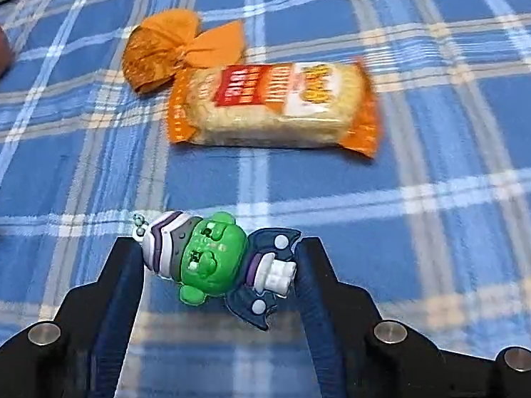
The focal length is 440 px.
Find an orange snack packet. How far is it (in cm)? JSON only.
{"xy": [296, 104], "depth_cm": 17.8}
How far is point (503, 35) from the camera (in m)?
0.200
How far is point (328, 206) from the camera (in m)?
0.167
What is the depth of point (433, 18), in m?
0.223
